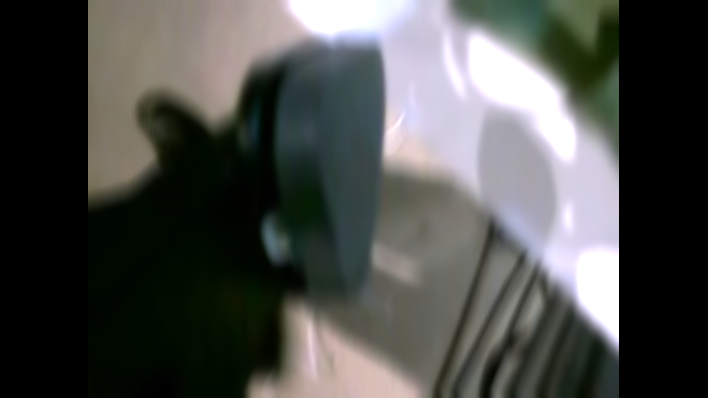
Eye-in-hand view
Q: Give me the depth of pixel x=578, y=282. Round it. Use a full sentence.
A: Pixel x=578, y=282 lies at roughly 7 inches from the camera.
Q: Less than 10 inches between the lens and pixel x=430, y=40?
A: yes
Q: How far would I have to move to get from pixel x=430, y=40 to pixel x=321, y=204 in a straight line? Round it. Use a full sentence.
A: A string stretched from pixel x=430, y=40 to pixel x=321, y=204 would measure 4 inches.
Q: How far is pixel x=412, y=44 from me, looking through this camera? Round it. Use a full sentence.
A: Relative to the camera, pixel x=412, y=44 sits at a depth of 7 inches.
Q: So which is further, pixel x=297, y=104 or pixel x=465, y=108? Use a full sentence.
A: When pixel x=297, y=104 and pixel x=465, y=108 are compared by camera distance, the farther is pixel x=465, y=108.
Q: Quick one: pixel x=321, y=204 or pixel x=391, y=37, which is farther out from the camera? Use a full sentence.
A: Looking at pixel x=391, y=37 and pixel x=321, y=204, the one further back is pixel x=391, y=37.
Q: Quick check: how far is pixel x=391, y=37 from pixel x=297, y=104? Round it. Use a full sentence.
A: The distance from pixel x=391, y=37 to pixel x=297, y=104 is 4 inches.
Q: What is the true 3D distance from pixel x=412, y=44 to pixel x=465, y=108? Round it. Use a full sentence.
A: The estimated distance from pixel x=465, y=108 to pixel x=412, y=44 is 1 inch.
